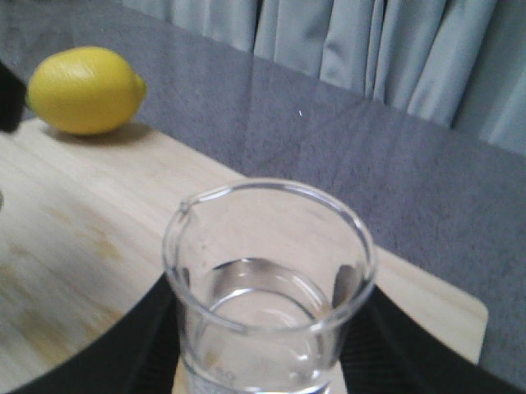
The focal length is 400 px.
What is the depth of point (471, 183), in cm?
43.4
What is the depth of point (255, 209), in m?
0.109
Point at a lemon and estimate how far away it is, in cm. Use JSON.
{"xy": [85, 89], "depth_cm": 30.5}
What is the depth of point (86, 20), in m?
0.698
